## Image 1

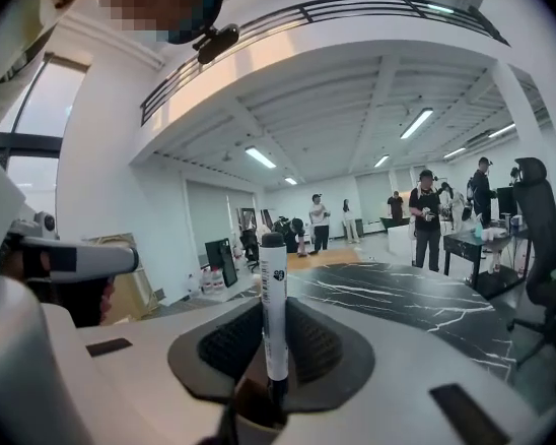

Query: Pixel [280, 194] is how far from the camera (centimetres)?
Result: 554
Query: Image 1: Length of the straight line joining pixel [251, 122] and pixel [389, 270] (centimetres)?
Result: 240
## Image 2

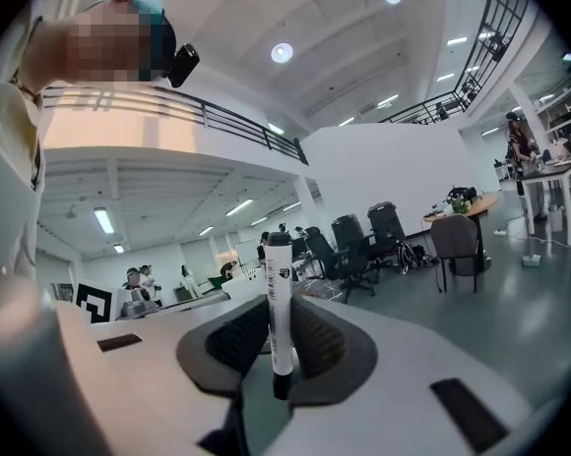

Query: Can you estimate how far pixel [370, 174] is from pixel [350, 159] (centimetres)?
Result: 61
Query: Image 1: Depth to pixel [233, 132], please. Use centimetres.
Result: 241
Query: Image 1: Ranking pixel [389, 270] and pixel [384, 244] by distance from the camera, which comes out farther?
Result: pixel [384, 244]
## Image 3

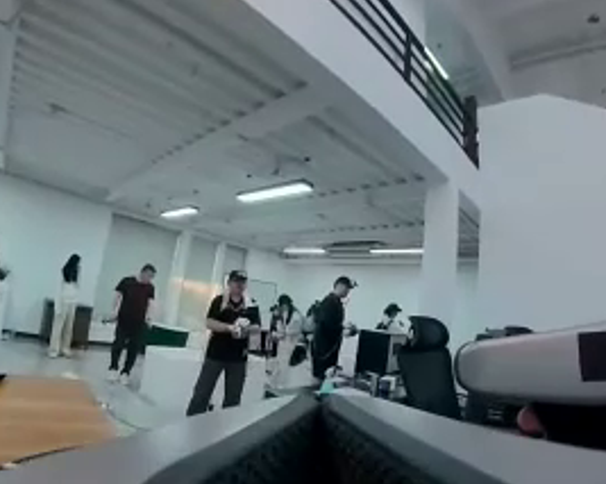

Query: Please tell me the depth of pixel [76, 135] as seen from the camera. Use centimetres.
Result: 350
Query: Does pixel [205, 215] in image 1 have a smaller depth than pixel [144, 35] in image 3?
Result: no
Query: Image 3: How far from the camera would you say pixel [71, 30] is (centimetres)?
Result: 188
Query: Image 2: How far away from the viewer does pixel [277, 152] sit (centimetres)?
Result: 290
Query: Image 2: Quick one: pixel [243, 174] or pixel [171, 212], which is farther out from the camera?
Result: pixel [171, 212]
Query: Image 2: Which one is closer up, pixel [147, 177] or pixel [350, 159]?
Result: pixel [147, 177]
